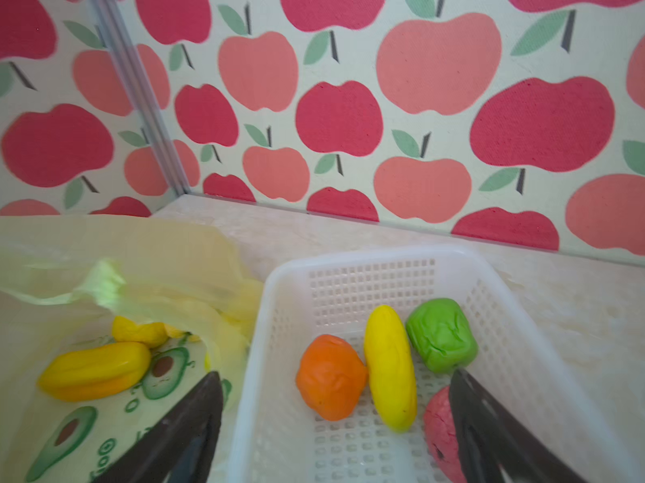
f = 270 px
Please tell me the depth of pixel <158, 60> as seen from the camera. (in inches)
24.3in
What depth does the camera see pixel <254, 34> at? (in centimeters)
50.4cm
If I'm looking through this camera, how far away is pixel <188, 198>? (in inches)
29.5in
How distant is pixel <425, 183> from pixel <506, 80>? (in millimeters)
194mm
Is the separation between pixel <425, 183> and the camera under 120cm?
Yes
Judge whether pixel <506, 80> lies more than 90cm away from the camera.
No
